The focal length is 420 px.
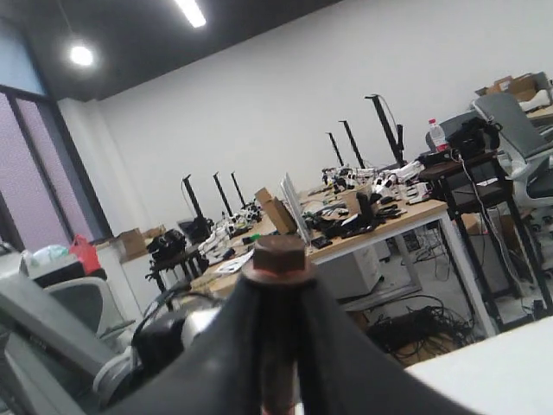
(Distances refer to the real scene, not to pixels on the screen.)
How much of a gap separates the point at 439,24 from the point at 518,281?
121.74 inches

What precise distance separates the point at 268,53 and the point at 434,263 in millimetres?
2844

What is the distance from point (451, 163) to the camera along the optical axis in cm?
201.3

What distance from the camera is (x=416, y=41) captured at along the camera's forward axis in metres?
4.454

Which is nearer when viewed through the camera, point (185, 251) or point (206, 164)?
point (185, 251)

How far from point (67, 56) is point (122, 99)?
74.3 cm

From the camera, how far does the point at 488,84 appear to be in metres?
4.395

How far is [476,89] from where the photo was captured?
4.412 metres

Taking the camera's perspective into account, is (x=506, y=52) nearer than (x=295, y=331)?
No

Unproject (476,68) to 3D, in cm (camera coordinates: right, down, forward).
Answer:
(205.9, -122.6, 439.6)

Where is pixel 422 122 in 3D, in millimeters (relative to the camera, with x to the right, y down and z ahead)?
(1538, -691, 4496)

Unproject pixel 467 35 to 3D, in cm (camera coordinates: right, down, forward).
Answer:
(196.4, -156.9, 438.4)

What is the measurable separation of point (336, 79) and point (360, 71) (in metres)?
0.269

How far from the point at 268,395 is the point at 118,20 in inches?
210.20

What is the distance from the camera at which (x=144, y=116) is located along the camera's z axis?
4858 mm

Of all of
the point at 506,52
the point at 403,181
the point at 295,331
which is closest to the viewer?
the point at 295,331

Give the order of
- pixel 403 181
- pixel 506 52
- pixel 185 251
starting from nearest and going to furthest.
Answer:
pixel 403 181
pixel 185 251
pixel 506 52

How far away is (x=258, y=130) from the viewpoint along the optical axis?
4.717 metres

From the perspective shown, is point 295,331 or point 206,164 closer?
point 295,331

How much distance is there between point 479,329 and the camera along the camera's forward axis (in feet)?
6.792

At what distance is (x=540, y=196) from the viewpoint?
7.487 feet

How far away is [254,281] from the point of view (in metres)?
0.103

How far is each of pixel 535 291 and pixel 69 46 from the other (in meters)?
4.948
